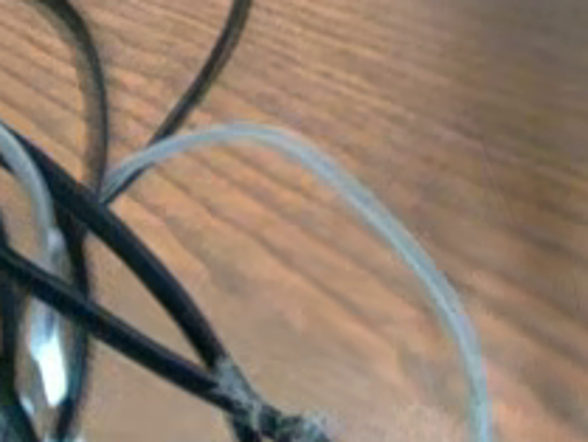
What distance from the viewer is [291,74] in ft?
1.24

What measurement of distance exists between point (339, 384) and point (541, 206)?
0.09 m

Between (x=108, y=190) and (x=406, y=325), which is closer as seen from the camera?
(x=406, y=325)

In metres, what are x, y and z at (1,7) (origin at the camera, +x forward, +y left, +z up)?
(0.460, 0.154, 0.113)

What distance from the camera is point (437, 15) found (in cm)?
36.3

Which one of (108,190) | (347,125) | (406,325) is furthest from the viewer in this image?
(108,190)

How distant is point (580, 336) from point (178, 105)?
0.18m

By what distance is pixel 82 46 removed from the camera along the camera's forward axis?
0.42m

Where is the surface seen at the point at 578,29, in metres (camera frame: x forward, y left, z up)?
(0.340, -0.096, 0.067)

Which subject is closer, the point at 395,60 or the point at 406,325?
the point at 406,325

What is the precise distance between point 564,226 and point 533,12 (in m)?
0.08

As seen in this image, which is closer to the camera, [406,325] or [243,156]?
[406,325]

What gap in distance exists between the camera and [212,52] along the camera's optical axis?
396 millimetres

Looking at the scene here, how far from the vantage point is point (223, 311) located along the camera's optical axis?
1.158 ft

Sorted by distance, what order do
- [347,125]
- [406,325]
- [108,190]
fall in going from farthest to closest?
[108,190] → [347,125] → [406,325]

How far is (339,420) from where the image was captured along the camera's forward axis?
1.059ft

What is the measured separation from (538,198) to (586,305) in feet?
0.13

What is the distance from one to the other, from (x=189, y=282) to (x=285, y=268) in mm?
40

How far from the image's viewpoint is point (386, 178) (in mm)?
347

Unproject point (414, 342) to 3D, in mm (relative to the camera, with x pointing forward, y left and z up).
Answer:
(323, -39, -41)

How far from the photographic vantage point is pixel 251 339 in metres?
0.34

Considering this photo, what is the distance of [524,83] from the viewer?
1.119 feet

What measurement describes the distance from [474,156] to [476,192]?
1.4 centimetres
